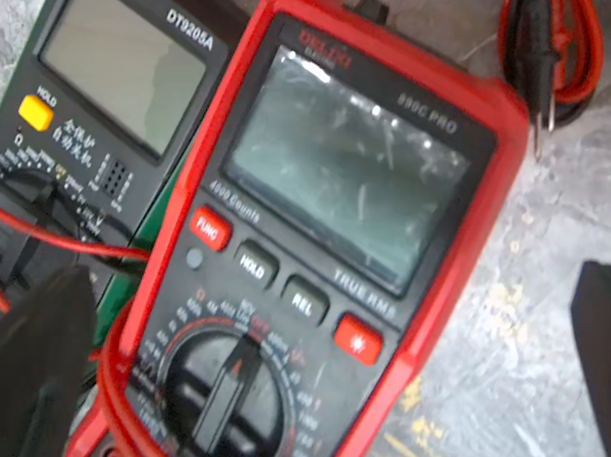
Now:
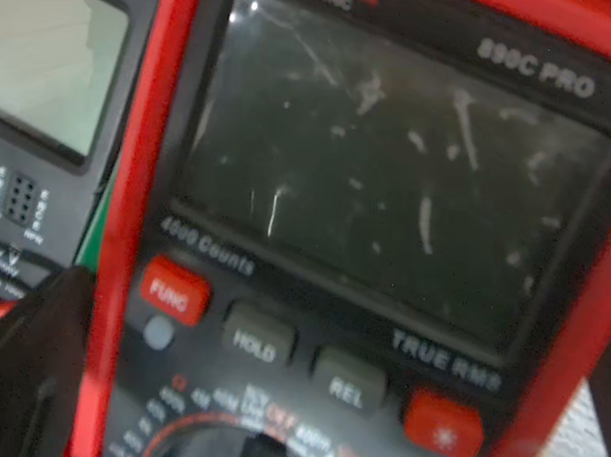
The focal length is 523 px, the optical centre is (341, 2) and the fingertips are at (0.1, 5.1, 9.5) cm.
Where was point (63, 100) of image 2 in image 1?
[153, 116]
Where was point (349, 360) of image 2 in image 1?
[307, 286]
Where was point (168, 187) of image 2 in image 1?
[219, 163]
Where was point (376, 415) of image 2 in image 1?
[318, 327]
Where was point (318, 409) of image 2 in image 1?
[284, 320]
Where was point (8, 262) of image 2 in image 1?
[95, 223]
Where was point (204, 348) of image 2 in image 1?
[221, 271]
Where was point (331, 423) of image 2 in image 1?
[290, 331]
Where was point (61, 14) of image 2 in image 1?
[163, 61]
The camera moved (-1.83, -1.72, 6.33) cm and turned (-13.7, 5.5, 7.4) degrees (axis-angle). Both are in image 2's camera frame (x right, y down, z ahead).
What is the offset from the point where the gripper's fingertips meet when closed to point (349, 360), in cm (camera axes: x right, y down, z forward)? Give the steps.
In image 1: (307, 286)
Lens distortion: small
Corrected for the turn = (307, 286) rotated by (13.7, -5.5, -7.4) degrees = (288, 147)
Shift in y = 147 - 360 = -213 px
Pixels from centre = 147 - 2 = 145 px
Depth = (focal length * move down - pixels from centre * move ahead) / shift = (523 * (-1.72) - 145 * 6.33) / (-213) = (-899.56 - 917.85) / (-213) = -1817.41 / (-213) = 8.5 cm
Right of the camera ≈ 0.2 cm
Down from the camera ≈ 5.5 cm
Offset = (right, down, depth) - fingertips = (0.2, 5.5, 8.5) - (0.1, 5.1, 9.5) = (0.1, 0.4, -1.0) cm
Between the fingers? yes
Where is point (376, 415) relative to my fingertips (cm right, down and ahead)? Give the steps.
In image 1: (318, 327)
Lens distortion: small
Corrected for the turn = (318, 327) rotated by (13.7, -5.5, -7.4) degrees = (303, 178)
Shift in y = 178 - 415 = -237 px
Pixels from centre = 178 - 2 = 176 px
Depth = (focal length * move down - pixels from centre * move ahead) / shift = (523 * (-1.72) - 176 * 6.33) / (-237) = (-899.56 - 1114.08) / (-237) = -2013.64 / (-237) = 8.5 cm
Right of the camera ≈ 0.6 cm
Down from the camera ≈ 6.3 cm
Offset = (right, down, depth) - fingertips = (0.6, 6.3, 8.5) - (0.1, 5.1, 9.5) = (0.5, 1.2, -1.0) cm
Between the fingers? yes
